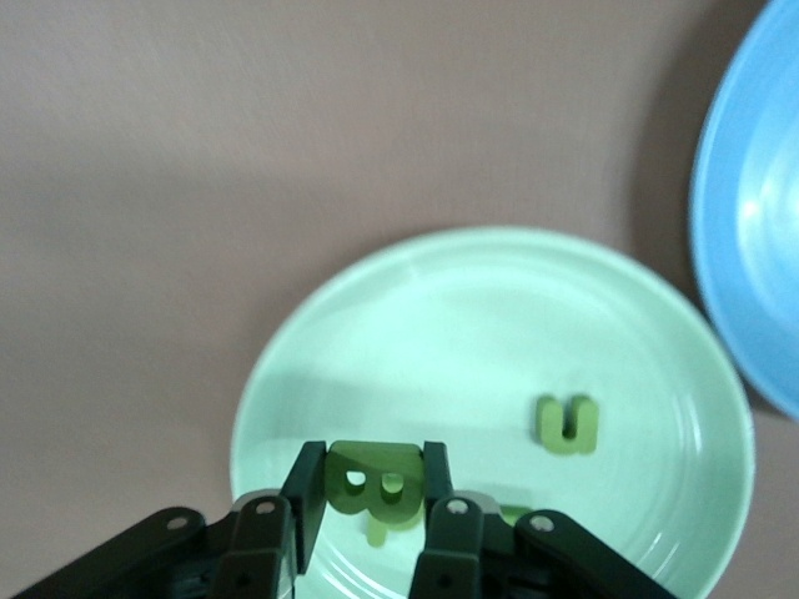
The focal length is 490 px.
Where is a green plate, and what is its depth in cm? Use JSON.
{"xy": [440, 340], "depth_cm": 19.5}
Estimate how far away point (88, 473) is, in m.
0.220
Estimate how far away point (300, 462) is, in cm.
14.6
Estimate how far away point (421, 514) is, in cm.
16.1
